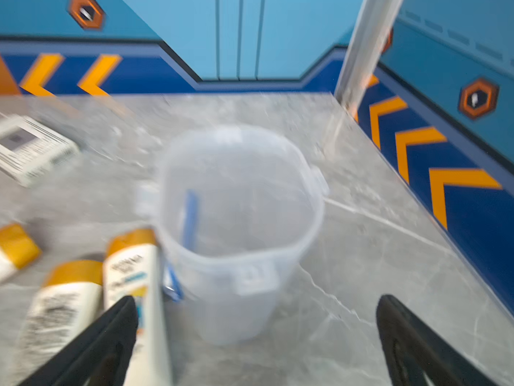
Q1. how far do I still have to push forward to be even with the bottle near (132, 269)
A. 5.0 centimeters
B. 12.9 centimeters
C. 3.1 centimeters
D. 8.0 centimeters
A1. D

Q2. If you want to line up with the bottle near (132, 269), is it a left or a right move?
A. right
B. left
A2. B

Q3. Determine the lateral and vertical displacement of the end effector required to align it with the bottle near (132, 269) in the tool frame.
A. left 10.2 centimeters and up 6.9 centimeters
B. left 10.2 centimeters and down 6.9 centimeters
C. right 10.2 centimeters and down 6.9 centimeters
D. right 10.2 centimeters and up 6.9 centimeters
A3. B

